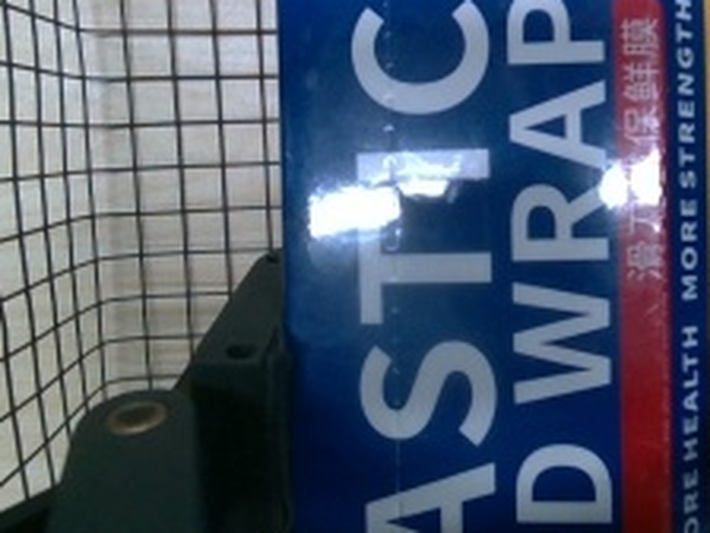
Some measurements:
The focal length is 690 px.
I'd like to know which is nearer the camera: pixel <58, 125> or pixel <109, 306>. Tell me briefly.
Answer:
Pixel <58, 125> is closest.
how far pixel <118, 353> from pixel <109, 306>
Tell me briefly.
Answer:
The distance is about 0.6 in.
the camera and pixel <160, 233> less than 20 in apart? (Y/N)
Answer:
Y
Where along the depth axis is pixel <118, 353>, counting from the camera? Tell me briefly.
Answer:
Approximately 8.8 in.
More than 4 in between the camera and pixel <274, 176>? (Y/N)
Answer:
Y
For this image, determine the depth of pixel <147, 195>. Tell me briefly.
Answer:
The depth is 8.4 in.
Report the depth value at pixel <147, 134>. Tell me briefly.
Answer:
8.3 in.
